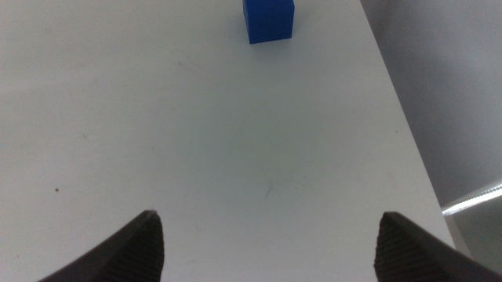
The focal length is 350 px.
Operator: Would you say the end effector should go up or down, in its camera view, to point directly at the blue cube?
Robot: up
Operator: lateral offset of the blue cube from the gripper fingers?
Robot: 0.5 in right
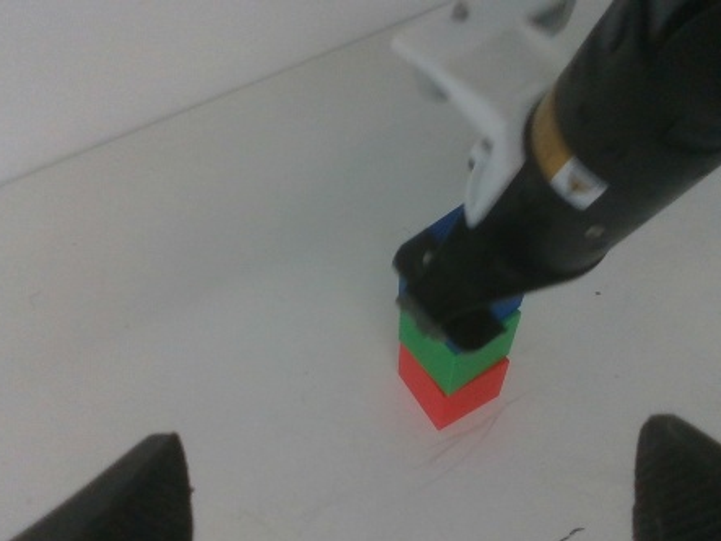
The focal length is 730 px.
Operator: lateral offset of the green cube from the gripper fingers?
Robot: 1.1 in right
